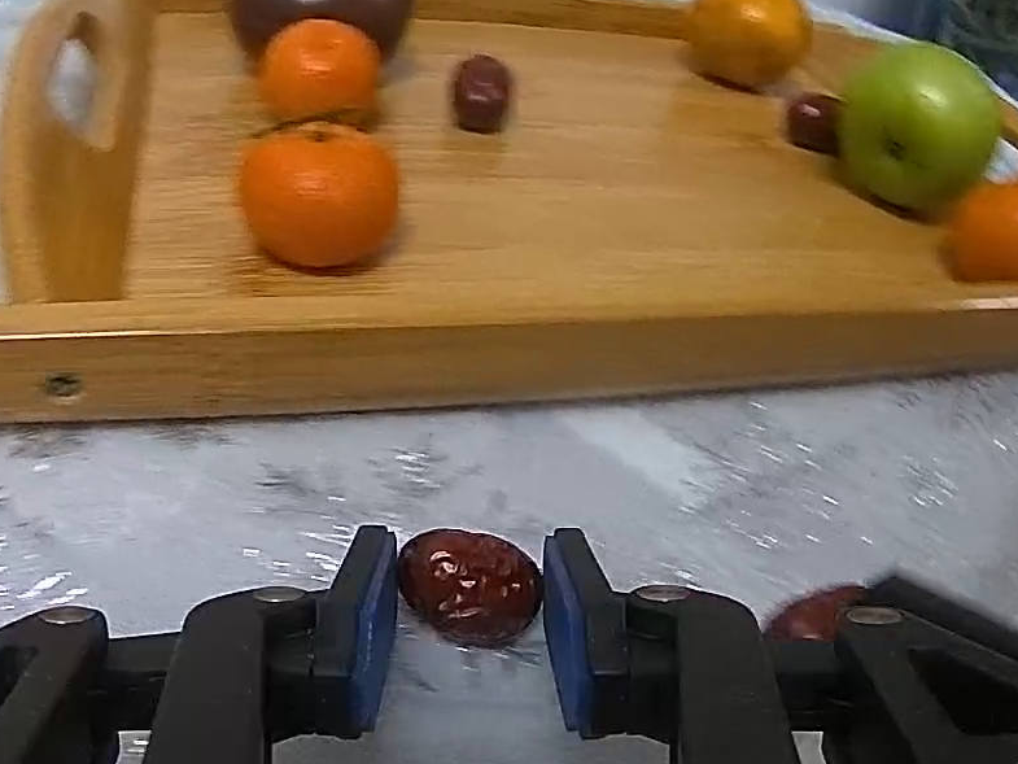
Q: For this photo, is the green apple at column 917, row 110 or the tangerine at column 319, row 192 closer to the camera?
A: The tangerine is closest.
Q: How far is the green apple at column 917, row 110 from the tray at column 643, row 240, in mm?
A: Approximately 107 millimeters.
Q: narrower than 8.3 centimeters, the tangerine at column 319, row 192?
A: Yes
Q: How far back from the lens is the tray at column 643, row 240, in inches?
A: Its depth is about 10.5 inches.
